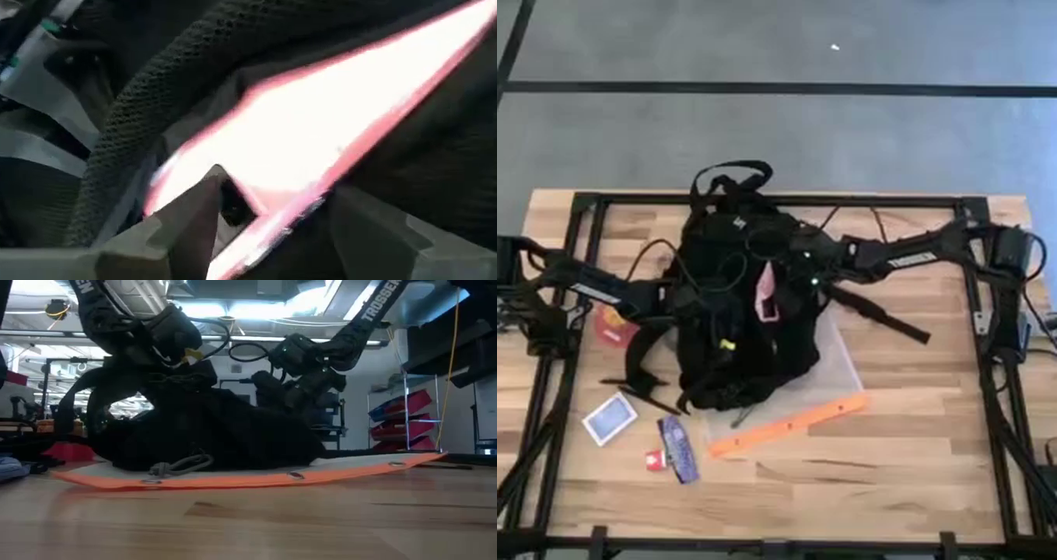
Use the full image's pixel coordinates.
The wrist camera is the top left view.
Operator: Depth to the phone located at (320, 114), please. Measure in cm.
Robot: About 10.9 cm.
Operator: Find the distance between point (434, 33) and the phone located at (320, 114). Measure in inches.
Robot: About 1.8 in.
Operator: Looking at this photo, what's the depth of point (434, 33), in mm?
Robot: About 100 mm.
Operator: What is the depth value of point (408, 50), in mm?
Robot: About 102 mm.
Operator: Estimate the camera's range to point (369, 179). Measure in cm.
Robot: About 10.9 cm.
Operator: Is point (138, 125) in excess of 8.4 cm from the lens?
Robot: Yes.
